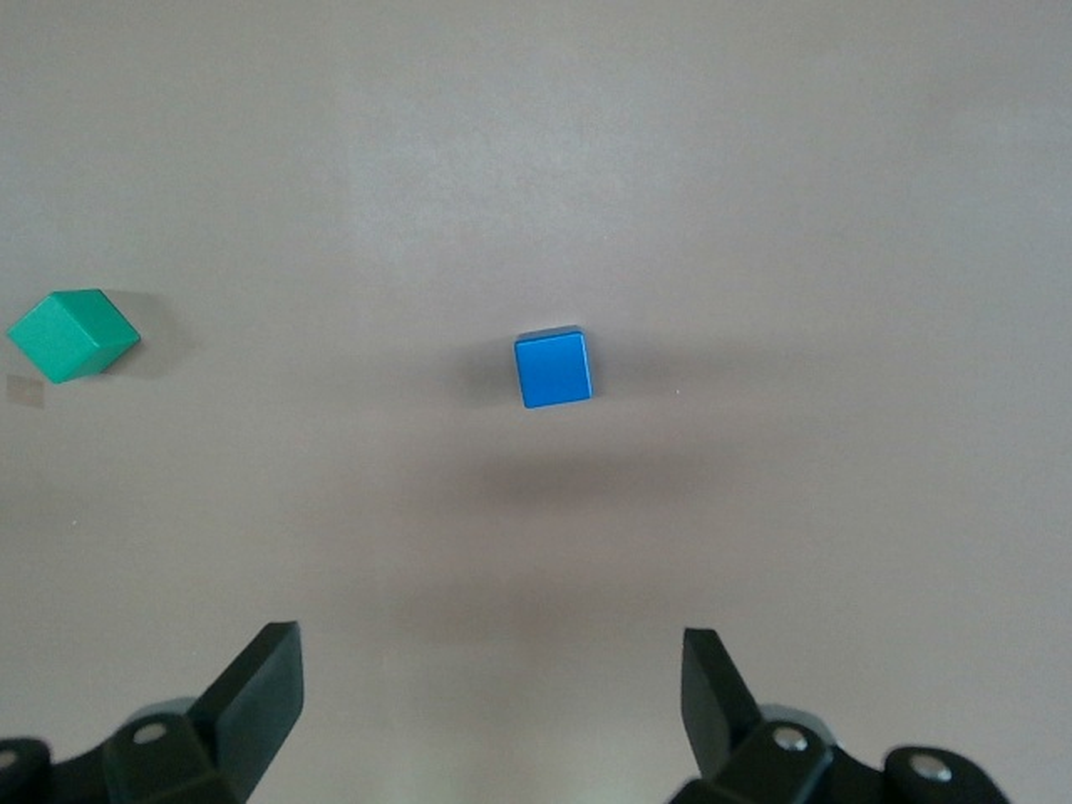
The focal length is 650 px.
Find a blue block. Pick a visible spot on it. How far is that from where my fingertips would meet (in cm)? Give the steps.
Where the fingertips would meet: at (497, 640), depth: about 16.4 cm
Blue block: at (553, 355), depth: about 46.0 cm
Forward = object depth - fingertip depth = 46.0 - 16.4 = 29.6 cm
Right of the fingertips: about 2.0 cm
Down from the fingertips: about -9.4 cm
Total distance = sqrt(forward^2 + right^2 + down^2) = sqrt(29.6^2 + 2.0^2 + (-9.4)^2) = 31.1 cm
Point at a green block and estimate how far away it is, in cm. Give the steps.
Position in the image: (72, 335)
Opposite edges: (37, 366), (109, 304)
Apparent size = sqrt((109 - 37)^2 + (366 - 304)^2) = 95 px
Physical size: about 6.6 cm
Distance from the camera = focal length * physical size / apparent size = 650 * 6.6 / 95 = 45.2 cm
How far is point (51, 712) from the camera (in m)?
0.59
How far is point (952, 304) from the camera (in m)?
0.50
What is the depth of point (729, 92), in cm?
46.7
